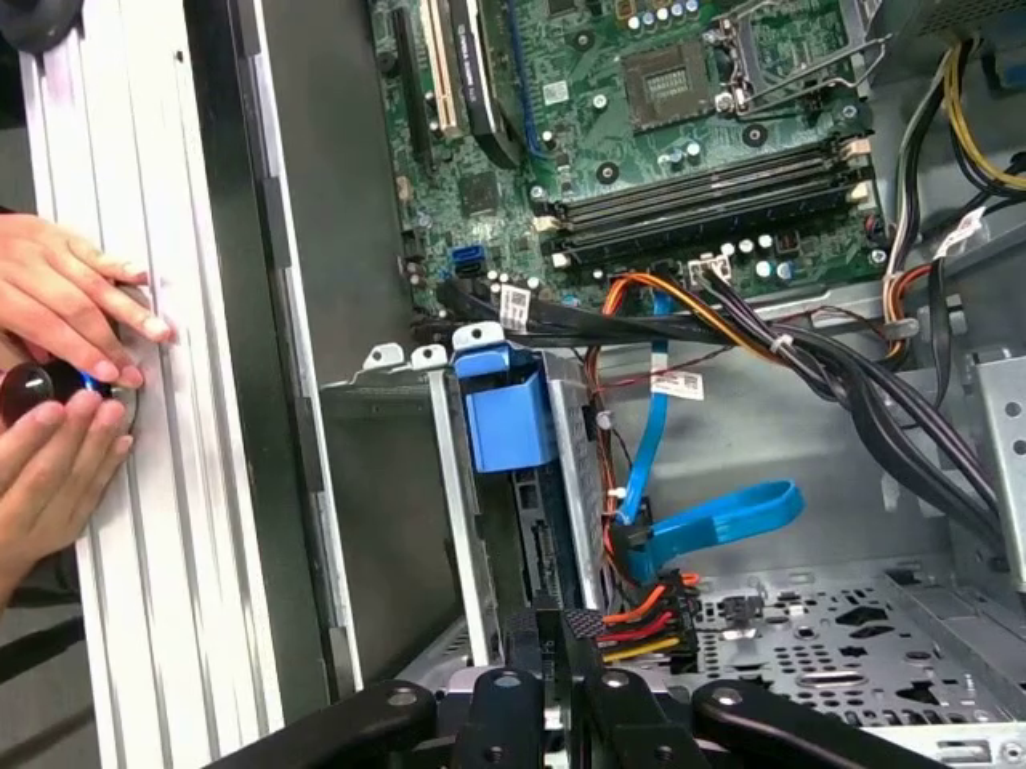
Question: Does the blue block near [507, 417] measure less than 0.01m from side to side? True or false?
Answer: False

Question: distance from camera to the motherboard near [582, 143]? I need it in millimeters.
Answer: ~344mm

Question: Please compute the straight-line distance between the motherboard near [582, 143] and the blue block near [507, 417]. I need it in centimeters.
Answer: ~20.3cm

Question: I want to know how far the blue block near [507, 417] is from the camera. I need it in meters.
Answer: ~0.206m

